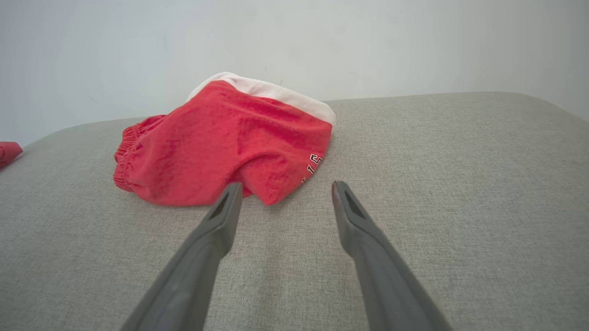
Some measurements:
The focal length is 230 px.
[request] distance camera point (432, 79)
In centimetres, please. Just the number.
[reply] 52.3
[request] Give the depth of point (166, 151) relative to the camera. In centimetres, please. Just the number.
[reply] 18.5
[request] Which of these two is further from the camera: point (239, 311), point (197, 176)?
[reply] point (197, 176)
